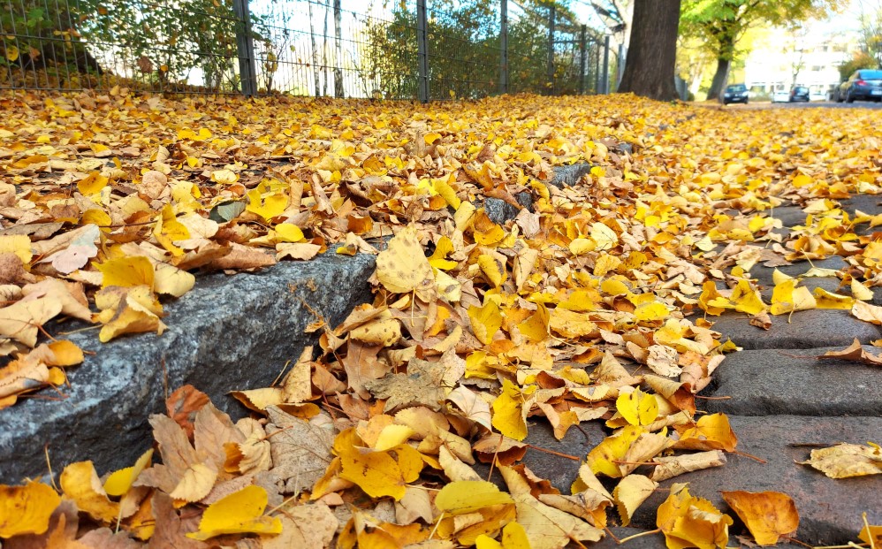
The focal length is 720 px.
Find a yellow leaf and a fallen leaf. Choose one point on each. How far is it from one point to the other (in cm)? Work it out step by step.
Yellow leaf: at (238, 515), depth ≈ 44.6 cm
Fallen leaf: at (764, 514), depth ≈ 47.7 cm
Gap across the image ≈ 34.2 cm
Depth gap = 47.7 − 44.6 = 3.1 cm
Total distance = √(gap across the image² + depth gap²) = √(34.2² + 3.1²) = 34.3 cm
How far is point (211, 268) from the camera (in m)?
0.61
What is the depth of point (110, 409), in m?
0.46
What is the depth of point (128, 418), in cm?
47.0
